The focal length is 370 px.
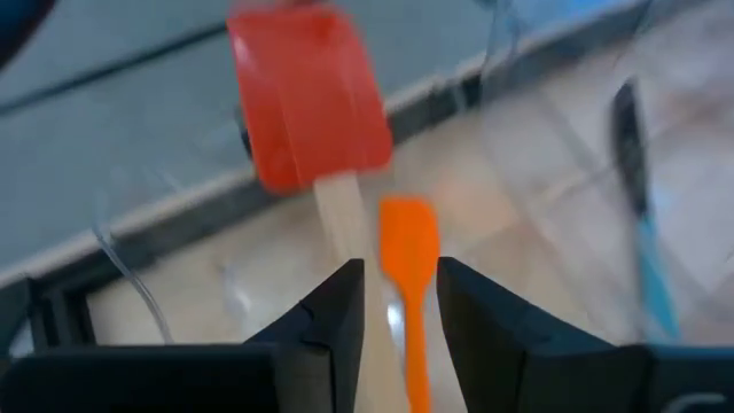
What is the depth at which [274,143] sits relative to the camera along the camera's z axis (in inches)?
6.16

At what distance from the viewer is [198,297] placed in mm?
230

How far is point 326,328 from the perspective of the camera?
64 millimetres

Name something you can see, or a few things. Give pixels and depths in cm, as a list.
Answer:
- red spatula (304,96): 16.0 cm
- orange spatula (407,246): 23.6 cm

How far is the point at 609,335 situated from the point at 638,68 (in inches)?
9.16

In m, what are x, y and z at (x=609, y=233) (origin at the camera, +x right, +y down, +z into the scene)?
(0.161, 0.016, 0.247)

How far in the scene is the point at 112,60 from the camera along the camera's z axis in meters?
0.33

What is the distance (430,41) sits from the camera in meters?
0.32

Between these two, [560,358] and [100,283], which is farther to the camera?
[100,283]

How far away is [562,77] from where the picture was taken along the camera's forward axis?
0.31m

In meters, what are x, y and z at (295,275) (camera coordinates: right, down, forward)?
(-0.047, 0.042, 0.236)

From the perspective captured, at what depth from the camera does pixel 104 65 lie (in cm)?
32.7

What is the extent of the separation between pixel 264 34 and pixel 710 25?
40.3cm

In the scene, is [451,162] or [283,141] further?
[451,162]

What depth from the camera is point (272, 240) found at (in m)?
0.25

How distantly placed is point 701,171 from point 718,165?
0.58 inches

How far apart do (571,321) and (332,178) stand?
17.2 cm

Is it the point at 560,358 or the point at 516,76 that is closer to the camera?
the point at 560,358
